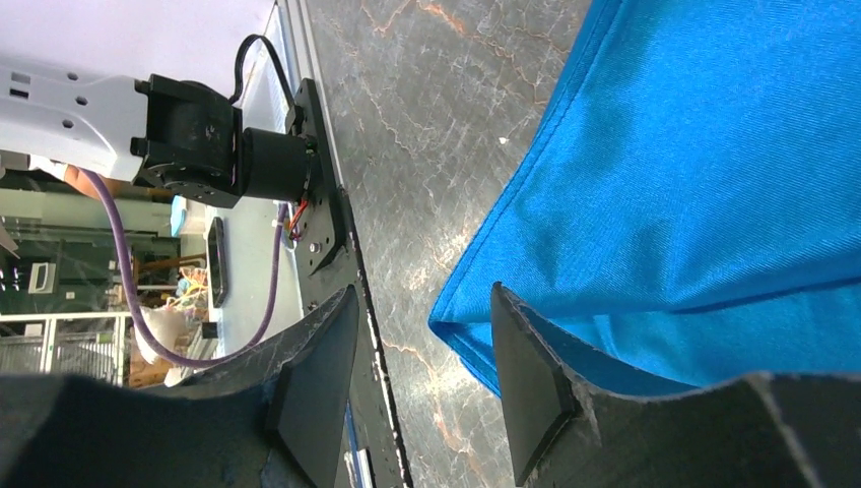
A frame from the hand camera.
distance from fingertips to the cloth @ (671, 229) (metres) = 0.09
